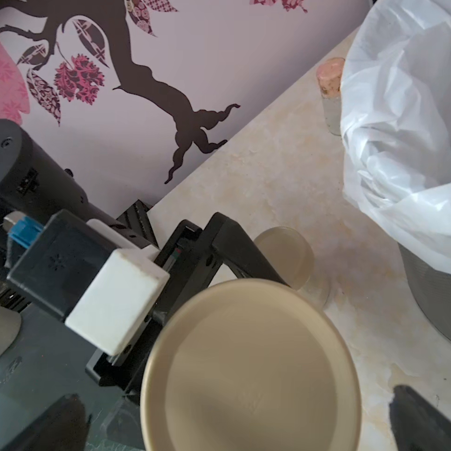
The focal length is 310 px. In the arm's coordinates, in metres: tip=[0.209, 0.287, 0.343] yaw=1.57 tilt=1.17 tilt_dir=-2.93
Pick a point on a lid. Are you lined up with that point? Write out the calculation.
Lid: at (252, 397)
Spot straight below the gripper: (269, 421)
Error right in the picture ≈ -0.004 m
Error up in the picture ≈ 0.007 m
Picture right, in the arm's axes = (cos(yaw), sin(yaw)) = (cos(1.57), sin(1.57)) = (0.001, 1.000)
Picture up, in the arm's axes = (-sin(yaw), cos(yaw)) = (-1.000, 0.001)
Move = error right · picture right + error up · picture up = -0.004 · (0.001, 1.000) + 0.007 · (-1.000, 0.001) = (-0.007, -0.004) m
Goal = tip + move = (0.209, 0.287) + (-0.007, -0.004) = (0.202, 0.283) m
Distance to move = √((-0.007)² + (-0.004)²) = 0.008 m
Lined up (within 0.02 m)? 0.008 < 0.02, so yes
